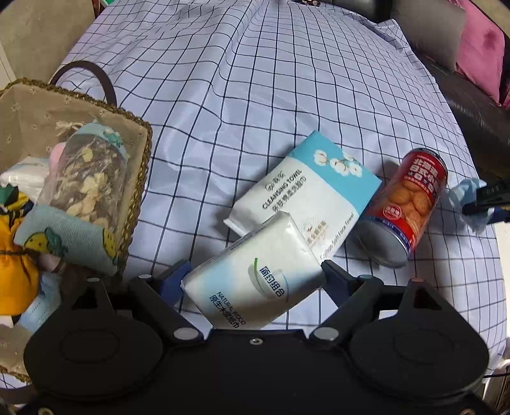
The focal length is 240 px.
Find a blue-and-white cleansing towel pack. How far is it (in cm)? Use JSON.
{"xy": [316, 188], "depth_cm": 22.4}
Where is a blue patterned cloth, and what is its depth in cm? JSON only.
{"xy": [64, 239], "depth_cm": 10.7}
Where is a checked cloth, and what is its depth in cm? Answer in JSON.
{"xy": [242, 96], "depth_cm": 30.7}
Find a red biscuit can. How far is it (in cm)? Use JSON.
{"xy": [411, 204], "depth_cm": 21.5}
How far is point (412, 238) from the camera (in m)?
0.206
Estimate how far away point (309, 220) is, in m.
0.211
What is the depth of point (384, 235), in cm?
21.4
